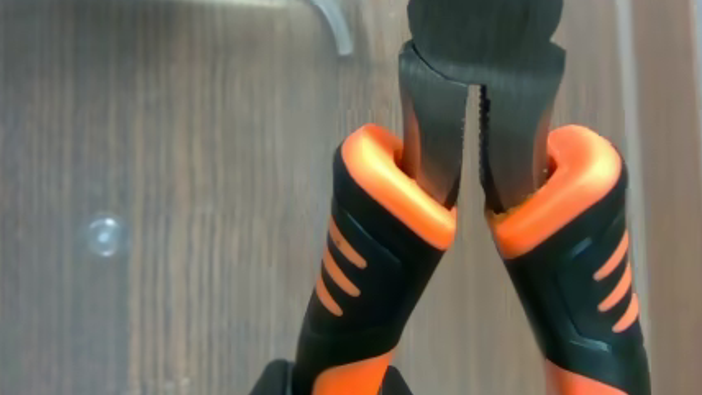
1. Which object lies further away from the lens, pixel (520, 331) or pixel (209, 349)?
pixel (520, 331)
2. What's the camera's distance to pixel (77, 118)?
around 13.4 cm
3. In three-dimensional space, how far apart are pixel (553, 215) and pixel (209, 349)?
around 11.2 cm
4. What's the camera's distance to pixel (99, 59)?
around 13.6 cm
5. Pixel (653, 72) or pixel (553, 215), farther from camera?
pixel (653, 72)
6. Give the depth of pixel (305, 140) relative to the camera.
around 15.8 cm
